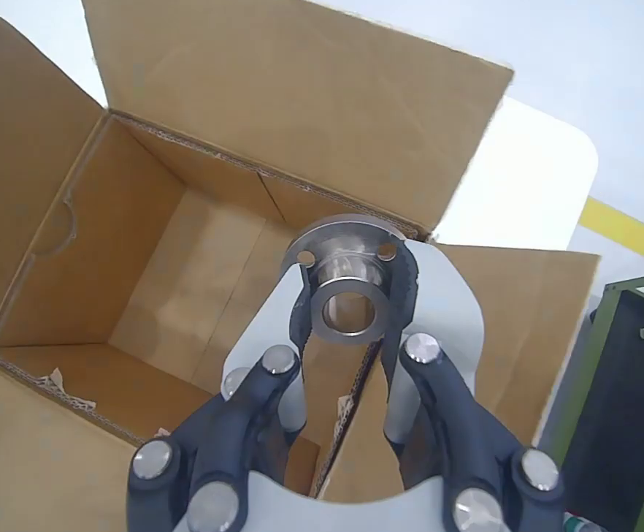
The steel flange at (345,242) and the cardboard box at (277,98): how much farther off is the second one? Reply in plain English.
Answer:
By about 12.1 cm.
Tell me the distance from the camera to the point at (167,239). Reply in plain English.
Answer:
46.1 cm or so.
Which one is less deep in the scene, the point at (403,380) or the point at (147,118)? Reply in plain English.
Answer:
The point at (403,380).
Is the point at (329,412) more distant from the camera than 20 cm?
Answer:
Yes
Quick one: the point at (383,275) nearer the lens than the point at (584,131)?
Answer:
Yes
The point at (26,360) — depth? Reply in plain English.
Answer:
Looks like 31.4 cm.
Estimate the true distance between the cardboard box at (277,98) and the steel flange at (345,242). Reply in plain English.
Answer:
16.8 cm or so.
